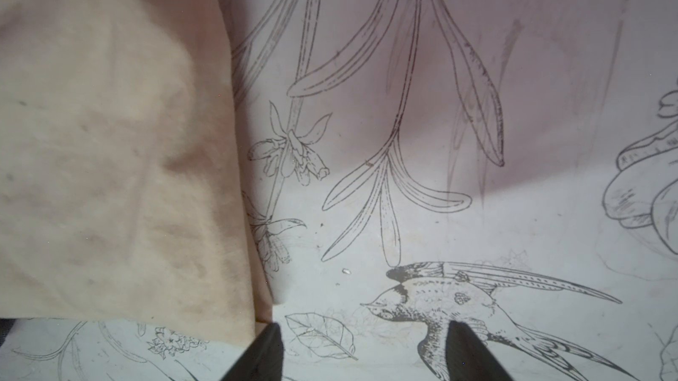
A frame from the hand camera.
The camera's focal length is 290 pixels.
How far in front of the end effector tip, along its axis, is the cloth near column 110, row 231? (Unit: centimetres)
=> 6
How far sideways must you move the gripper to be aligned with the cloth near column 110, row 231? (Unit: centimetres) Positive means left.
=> 14
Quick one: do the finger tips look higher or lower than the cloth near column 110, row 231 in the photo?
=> lower
